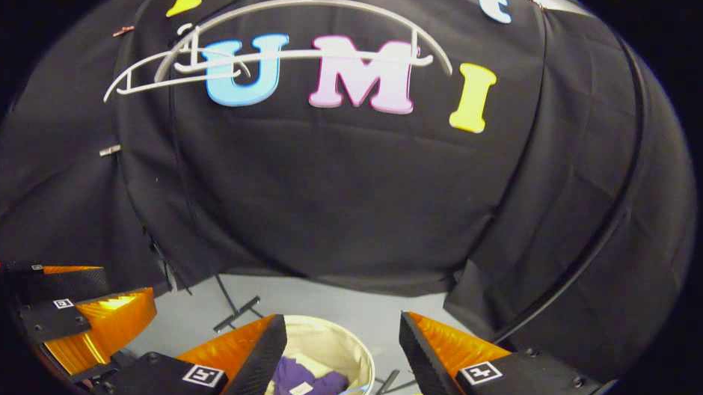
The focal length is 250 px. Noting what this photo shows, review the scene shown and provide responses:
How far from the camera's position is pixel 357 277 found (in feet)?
3.77

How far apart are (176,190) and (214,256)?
0.47 m

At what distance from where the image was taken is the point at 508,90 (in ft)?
2.25

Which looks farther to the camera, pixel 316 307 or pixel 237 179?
pixel 316 307

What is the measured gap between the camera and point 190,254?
1056 mm

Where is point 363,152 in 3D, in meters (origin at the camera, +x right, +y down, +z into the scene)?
(0.043, -0.174, 0.808)

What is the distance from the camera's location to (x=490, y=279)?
97.8 centimetres

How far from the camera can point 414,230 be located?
0.99 metres

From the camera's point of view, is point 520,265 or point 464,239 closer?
point 520,265

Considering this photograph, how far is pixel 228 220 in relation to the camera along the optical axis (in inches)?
38.73

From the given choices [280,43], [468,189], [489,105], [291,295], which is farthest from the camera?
[291,295]

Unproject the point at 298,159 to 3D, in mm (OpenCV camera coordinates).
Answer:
(-182, -151, 812)

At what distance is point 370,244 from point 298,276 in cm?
48.3

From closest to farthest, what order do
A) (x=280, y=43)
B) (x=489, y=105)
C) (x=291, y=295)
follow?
(x=280, y=43) < (x=489, y=105) < (x=291, y=295)

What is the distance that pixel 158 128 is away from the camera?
70.8 cm

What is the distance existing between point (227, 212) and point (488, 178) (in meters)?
1.12

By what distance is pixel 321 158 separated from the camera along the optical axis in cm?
81.3

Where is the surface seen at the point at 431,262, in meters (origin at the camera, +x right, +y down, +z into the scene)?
(0.401, 0.360, 1.107)

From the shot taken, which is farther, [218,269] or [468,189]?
[218,269]

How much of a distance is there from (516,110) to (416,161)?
0.50 meters

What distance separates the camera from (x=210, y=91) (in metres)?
0.65

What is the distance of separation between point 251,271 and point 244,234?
0.37m

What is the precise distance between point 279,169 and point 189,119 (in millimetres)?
423
